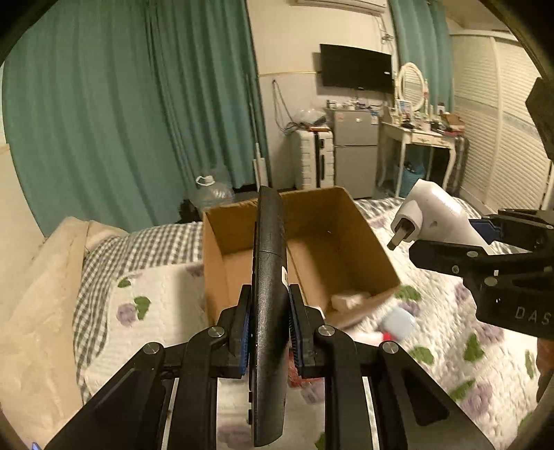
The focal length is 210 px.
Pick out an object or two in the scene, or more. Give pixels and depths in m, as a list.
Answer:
- box (297, 238): 0.388 m

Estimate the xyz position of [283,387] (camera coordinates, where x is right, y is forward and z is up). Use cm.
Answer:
(0.6, 8.0, -6.9)

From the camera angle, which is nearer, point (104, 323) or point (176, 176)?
point (104, 323)

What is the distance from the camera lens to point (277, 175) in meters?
2.085

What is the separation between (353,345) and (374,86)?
2208 mm

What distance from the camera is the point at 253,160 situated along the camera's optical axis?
2015mm

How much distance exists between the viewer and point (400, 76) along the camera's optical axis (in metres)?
1.305

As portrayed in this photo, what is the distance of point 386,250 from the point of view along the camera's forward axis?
355 mm

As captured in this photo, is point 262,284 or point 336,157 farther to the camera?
point 336,157

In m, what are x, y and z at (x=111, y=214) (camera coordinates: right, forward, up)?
(-0.911, 0.983, 0.129)

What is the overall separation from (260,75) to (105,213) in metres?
1.647

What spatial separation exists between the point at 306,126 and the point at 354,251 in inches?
59.35

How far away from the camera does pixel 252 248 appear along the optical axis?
1.233 feet

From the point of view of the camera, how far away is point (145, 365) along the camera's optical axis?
55 millimetres

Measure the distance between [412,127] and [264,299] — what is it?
1996mm

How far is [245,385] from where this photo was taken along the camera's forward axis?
22.6 cm

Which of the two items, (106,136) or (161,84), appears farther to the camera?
(161,84)

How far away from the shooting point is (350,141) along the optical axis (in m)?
1.486
